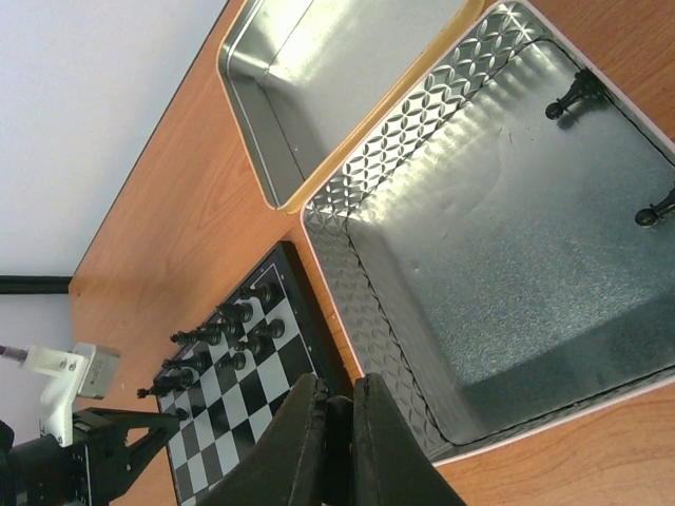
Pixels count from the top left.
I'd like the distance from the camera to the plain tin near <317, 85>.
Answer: Roughly 34.8 centimetres.
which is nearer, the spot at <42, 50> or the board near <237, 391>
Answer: The board near <237, 391>.
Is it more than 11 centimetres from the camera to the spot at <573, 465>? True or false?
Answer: True.
